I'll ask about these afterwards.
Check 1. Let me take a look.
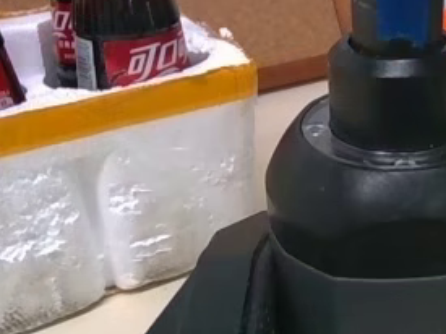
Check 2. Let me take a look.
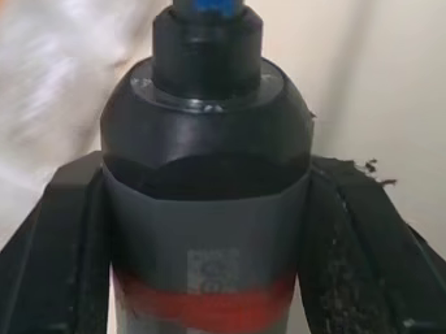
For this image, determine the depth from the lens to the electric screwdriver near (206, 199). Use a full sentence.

Relative to the camera, the electric screwdriver near (206, 199) sits at a depth of 7.3 cm.

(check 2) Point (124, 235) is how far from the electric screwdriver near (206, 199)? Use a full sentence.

Going straight from the electric screwdriver near (206, 199) to point (124, 235) covers 1.7 cm.

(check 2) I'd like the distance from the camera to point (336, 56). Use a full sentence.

The depth of point (336, 56) is 21.4 cm.

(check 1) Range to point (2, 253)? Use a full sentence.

Point (2, 253) lies at roughly 28.1 cm from the camera.

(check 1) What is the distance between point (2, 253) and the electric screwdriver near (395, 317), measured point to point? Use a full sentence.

The distance from point (2, 253) to the electric screwdriver near (395, 317) is 23.5 cm.

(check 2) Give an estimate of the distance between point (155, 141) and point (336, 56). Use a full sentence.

Point (155, 141) and point (336, 56) are 15.7 cm apart.

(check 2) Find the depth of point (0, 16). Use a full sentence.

Along the camera's viewing axis, point (0, 16) is 21.1 cm out.

